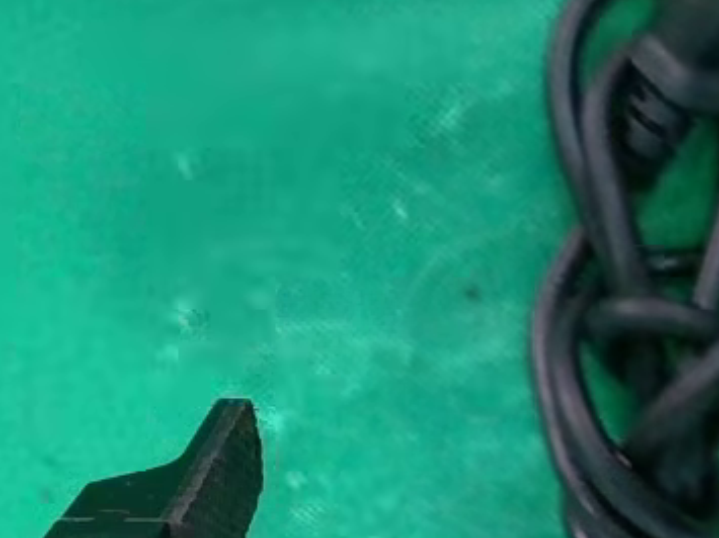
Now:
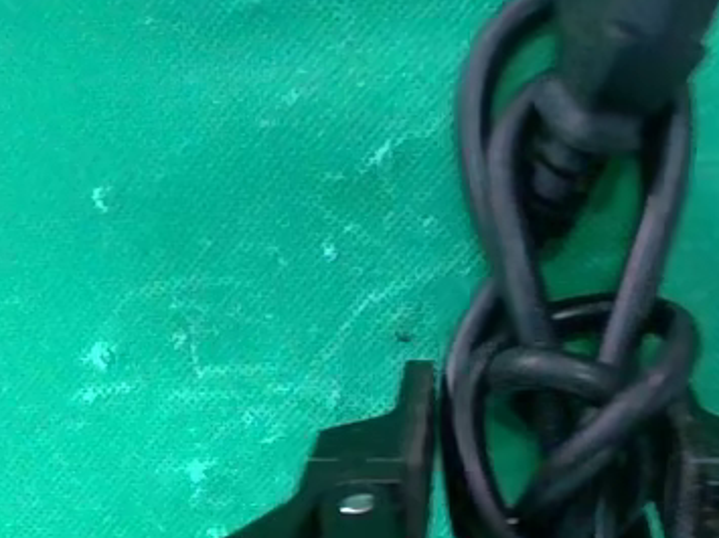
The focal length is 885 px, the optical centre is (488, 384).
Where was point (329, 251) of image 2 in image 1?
[400, 212]
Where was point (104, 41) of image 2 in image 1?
[181, 13]
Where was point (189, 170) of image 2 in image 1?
[264, 137]
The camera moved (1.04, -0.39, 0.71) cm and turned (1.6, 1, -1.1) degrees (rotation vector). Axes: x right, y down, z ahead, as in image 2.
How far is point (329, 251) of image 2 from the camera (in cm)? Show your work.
Same point in image 1: (400, 212)
Lens distortion: small
Without the rotation = (400, 212) rotated by (-1.6, -1, 1.1) degrees = (388, 235)
Shift in x = 388 - 329 = 59 px
Pixels from centre = 388 - 488 = -100 px
Depth = (focal length × move right - pixels from centre × move ahead) / shift = (885 × 1.04 - (-100) × 0.71) / 59 = (920.4 - (-71)) / 59 = 991.4 / 59 = 16.8 cm
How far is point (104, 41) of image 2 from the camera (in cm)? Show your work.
Same point in image 1: (181, 13)
Lens distortion: small
Without the rotation = (181, 13) rotated by (-1.6, -1, 1.1) degrees = (174, 34)
Shift in x = 174 - 104 = 70 px
Pixels from centre = 174 - 488 = -314 px
Depth = (focal length × move right - pixels from centre × move ahead) / shift = (885 × 1.04 - (-314) × 0.71) / 70 = (920.4 - (-222.94)) / 70 = 1143.34 / 70 = 16.3 cm
